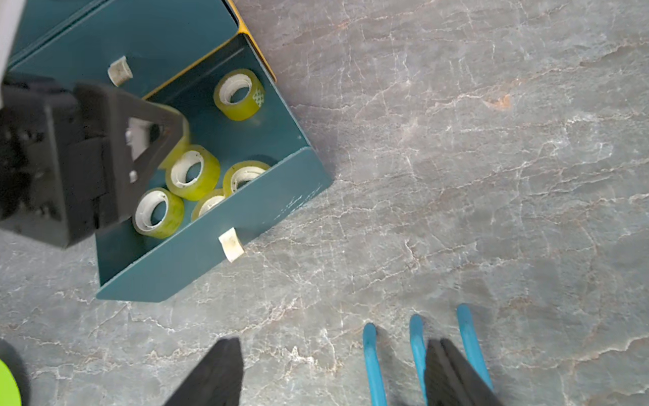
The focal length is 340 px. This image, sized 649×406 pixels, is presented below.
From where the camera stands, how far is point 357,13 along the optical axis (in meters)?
0.352

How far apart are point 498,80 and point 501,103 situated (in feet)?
0.072

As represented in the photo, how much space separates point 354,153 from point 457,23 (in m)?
0.157

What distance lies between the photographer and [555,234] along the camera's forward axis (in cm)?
23.7

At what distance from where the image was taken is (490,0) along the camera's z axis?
311 mm

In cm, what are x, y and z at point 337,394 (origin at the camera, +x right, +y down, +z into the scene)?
(0.9, 12.1, 24.6)

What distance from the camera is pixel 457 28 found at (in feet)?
1.019

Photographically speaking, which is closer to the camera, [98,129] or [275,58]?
[98,129]

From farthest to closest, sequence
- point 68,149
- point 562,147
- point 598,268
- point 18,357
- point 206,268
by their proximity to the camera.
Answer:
point 18,357 → point 206,268 → point 562,147 → point 598,268 → point 68,149

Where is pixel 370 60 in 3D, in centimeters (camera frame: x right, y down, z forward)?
(4.7, -13.3, 32.7)

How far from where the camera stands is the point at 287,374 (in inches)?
10.24

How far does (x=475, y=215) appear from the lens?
25.6 centimetres

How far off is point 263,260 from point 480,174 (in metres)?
0.188

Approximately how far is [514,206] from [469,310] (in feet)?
0.259

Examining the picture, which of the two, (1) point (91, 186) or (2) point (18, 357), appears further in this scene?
(2) point (18, 357)

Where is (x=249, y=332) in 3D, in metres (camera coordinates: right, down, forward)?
(-0.059, 0.093, 0.278)

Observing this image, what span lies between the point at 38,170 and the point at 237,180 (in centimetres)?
16.5

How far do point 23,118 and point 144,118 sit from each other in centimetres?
4.7

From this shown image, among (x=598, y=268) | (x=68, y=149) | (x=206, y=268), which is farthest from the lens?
(x=206, y=268)

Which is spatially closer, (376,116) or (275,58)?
(376,116)

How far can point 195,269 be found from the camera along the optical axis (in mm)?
292

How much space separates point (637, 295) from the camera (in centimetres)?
21.5

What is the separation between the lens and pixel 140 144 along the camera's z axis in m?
0.177
